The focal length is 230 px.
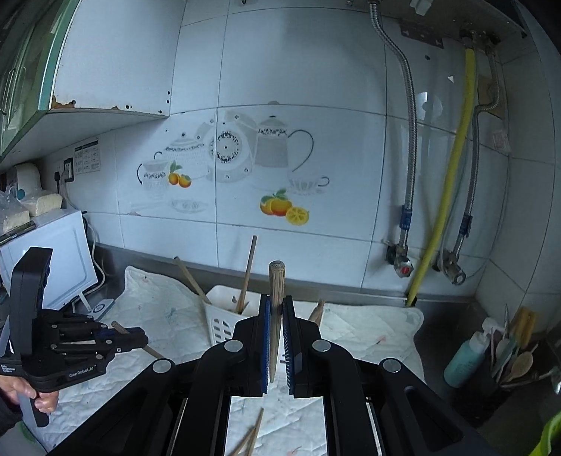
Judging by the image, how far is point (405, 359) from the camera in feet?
1.259

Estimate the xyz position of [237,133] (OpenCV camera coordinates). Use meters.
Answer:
(-0.084, -0.188, 0.423)

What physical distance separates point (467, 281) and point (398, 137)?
1.225 ft

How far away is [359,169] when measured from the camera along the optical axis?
402mm

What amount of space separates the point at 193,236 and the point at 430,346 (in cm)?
63.8

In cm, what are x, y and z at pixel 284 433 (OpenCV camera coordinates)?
(1.0, 30.9, 24.4)

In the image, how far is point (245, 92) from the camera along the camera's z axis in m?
0.395

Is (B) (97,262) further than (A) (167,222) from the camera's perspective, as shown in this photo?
Yes

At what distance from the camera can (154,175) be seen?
48.4cm

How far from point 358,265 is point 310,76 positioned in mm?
389

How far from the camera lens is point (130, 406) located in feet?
0.132

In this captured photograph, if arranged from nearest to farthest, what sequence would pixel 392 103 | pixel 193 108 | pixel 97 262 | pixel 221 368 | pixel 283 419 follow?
pixel 221 368, pixel 283 419, pixel 392 103, pixel 193 108, pixel 97 262

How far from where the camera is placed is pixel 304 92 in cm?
37.7

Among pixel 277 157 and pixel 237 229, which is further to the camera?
pixel 237 229

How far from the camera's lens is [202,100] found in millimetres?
412

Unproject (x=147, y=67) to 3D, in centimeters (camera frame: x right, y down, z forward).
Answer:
(-26.0, -33.1, 32.1)

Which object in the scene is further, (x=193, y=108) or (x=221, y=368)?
(x=193, y=108)

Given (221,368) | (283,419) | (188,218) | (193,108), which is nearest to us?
(221,368)

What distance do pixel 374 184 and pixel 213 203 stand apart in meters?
0.330

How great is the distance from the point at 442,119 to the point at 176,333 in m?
0.718

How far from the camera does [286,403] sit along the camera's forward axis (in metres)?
0.299

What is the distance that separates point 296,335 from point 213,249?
0.460m

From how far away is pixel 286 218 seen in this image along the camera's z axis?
1.503 ft
